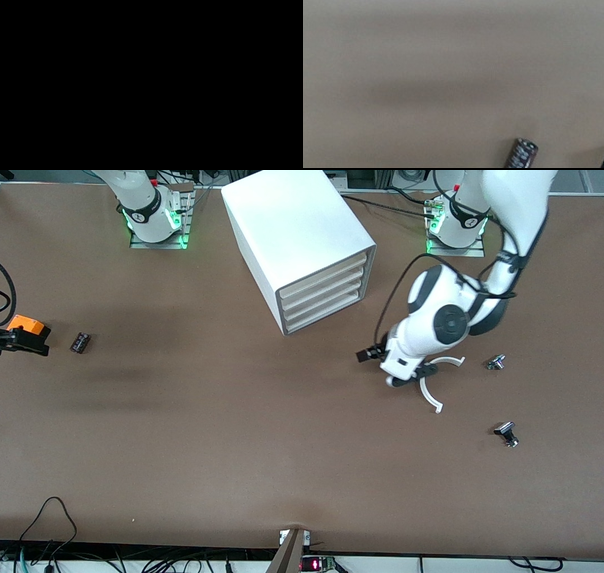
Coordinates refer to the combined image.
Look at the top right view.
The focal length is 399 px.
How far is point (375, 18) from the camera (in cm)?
50.9
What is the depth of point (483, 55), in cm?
52.1
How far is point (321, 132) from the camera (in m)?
0.548
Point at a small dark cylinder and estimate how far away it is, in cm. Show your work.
Location: (521, 161)
Edge pixels: (507, 157), (529, 167)
Apparent span = √((529 − 507)² + (167 − 157)²) = 24 px
True span ≈ 3.2 cm
Depth = focal length × true span ÷ apparent span = 399 × 3.2 ÷ 24 = 53.2 cm
